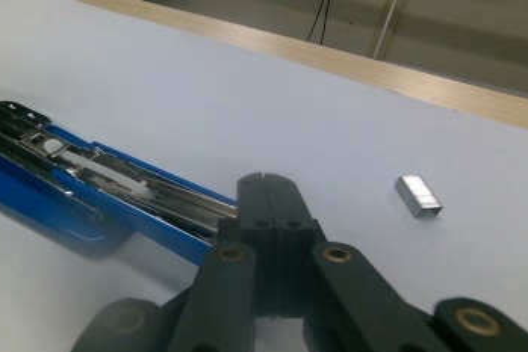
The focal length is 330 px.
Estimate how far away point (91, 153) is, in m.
0.15
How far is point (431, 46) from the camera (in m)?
1.18
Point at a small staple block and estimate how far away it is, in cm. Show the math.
Pixel: (422, 203)
Opposite edges: (402, 177), (431, 216)
Size in pixels = √((431 − 402)² + (216 − 177)²) = 49 px
Real size ≈ 2.5 cm
Distance from the camera = focal length × real size ÷ size in pixels = 330 × 2.5 ÷ 49 = 16.8 cm
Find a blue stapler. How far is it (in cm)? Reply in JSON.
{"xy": [74, 188], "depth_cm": 14.1}
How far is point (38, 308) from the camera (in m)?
0.13
